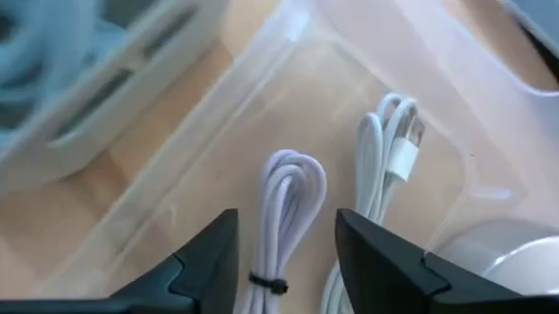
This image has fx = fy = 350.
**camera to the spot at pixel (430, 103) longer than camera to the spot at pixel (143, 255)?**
Yes

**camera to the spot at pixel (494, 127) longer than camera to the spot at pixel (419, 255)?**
Yes

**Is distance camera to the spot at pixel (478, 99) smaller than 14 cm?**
No

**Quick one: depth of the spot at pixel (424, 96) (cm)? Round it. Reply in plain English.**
The spot at pixel (424, 96) sits about 18 cm away.

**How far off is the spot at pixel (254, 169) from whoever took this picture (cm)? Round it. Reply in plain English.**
It's about 16 cm away.

